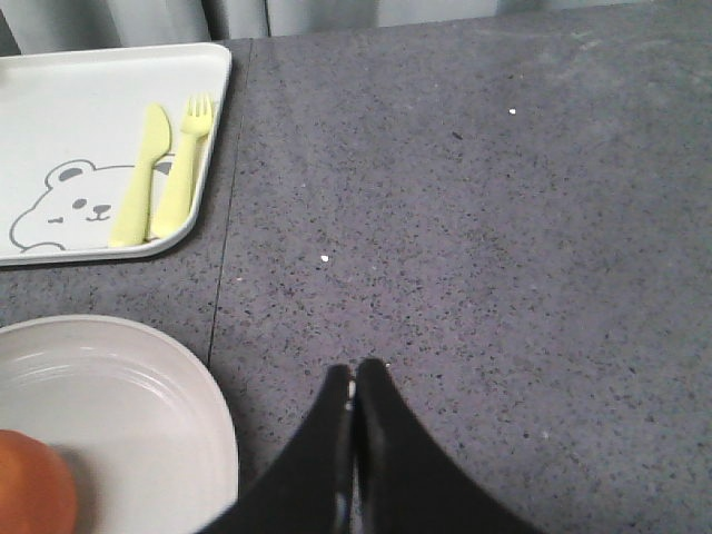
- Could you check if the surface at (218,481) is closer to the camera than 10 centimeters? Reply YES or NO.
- NO
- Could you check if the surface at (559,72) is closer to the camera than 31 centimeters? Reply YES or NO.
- NO
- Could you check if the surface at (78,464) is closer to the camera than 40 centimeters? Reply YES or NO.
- YES
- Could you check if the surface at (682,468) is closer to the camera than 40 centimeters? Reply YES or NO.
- YES
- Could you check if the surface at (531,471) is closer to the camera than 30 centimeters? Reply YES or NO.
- YES
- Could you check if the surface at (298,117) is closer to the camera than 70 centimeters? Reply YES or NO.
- YES
